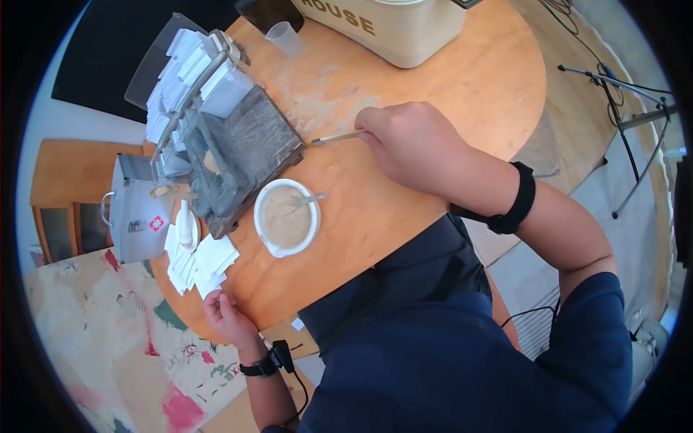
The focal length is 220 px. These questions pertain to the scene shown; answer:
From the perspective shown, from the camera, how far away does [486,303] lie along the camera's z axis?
1.195ft

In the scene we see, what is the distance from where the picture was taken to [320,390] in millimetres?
251

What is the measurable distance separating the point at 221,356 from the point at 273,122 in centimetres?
128.8

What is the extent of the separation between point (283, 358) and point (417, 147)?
1.427 ft

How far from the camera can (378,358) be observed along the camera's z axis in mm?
248

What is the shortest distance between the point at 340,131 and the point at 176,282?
519 millimetres

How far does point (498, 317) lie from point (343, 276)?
47.7 cm

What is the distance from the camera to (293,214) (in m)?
0.285

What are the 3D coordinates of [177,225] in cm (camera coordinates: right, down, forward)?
(-39.4, 2.9, 37.5)

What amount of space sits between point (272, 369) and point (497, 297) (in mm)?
550

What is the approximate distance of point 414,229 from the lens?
0.921 feet

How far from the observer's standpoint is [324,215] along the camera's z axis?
12.17 inches

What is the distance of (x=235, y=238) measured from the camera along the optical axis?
36.1 cm

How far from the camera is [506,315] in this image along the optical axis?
464mm

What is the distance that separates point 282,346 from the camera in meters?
0.369

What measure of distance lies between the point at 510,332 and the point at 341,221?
0.554 m

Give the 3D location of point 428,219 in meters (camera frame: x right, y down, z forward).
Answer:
(0.094, 0.009, 0.276)

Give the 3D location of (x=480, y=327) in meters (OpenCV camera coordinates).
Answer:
(0.185, 0.169, 0.258)
